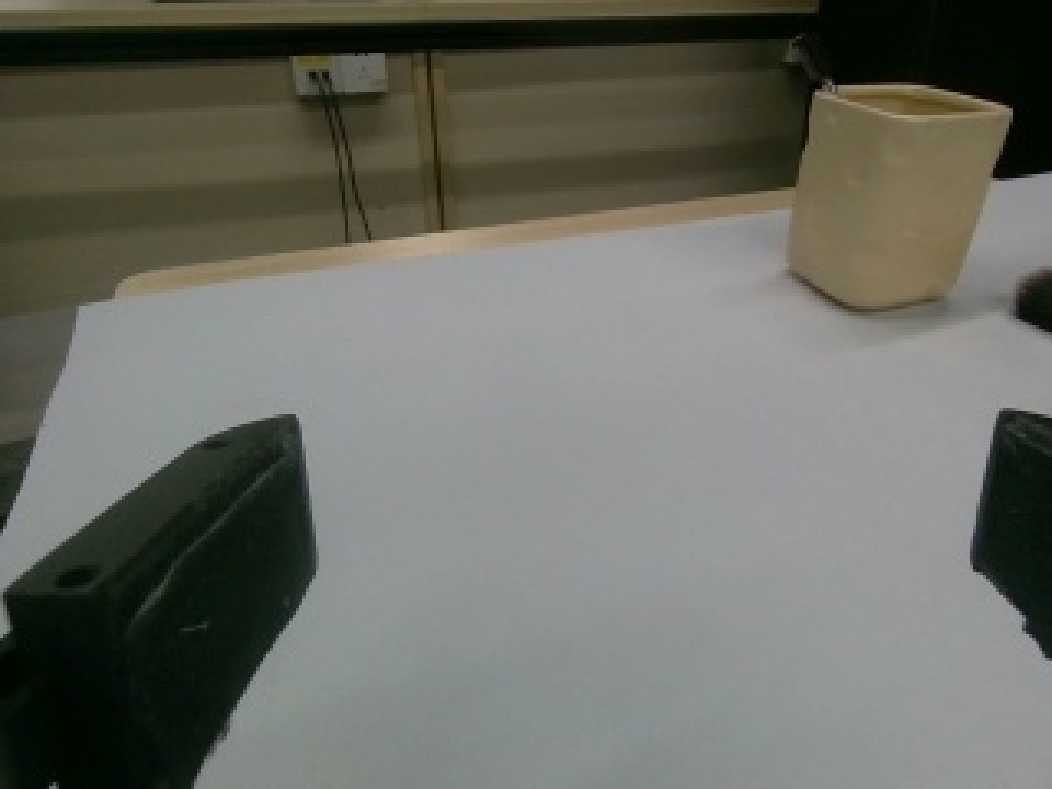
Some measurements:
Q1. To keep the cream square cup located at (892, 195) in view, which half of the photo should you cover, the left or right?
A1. left

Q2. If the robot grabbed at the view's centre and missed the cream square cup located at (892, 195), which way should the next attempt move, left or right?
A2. right

